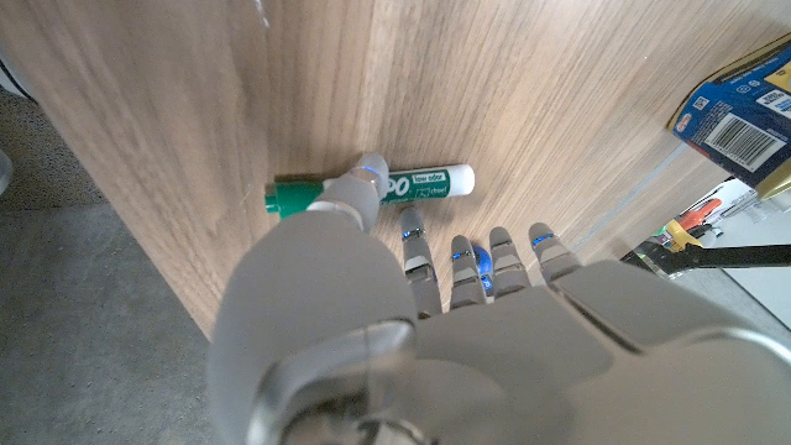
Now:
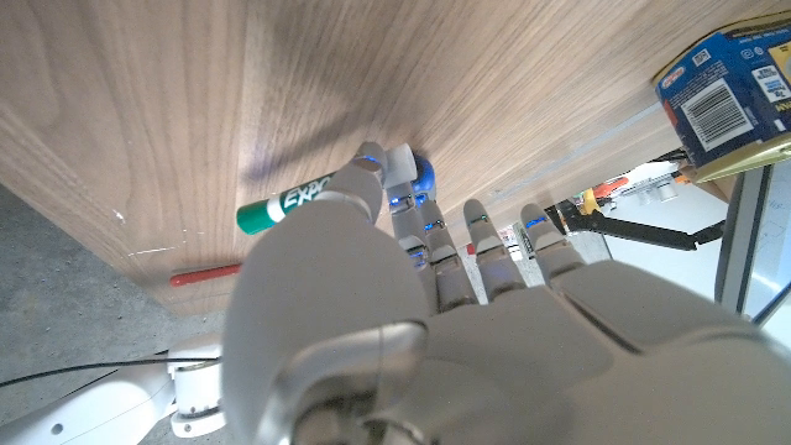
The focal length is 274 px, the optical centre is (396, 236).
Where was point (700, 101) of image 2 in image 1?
[720, 134]
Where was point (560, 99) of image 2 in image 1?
[583, 169]
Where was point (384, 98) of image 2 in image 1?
[437, 215]
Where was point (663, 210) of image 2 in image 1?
[789, 222]
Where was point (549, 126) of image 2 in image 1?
[583, 190]
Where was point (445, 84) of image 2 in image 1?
[480, 192]
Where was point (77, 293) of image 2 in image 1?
[202, 428]
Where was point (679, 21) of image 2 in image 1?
[660, 90]
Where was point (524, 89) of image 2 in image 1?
[546, 174]
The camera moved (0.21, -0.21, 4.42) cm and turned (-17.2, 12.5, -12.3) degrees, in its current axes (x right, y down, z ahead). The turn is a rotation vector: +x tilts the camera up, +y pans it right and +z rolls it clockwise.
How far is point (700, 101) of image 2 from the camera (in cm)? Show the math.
In image 1: (720, 134)
Lens distortion: small, but non-square pixels can throw off triangulation
Estimated depth ≈ 19.3 cm
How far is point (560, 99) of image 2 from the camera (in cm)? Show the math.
In image 1: (583, 169)
Lens distortion: small, but non-square pixels can throw off triangulation
Estimated depth ≈ 21.3 cm
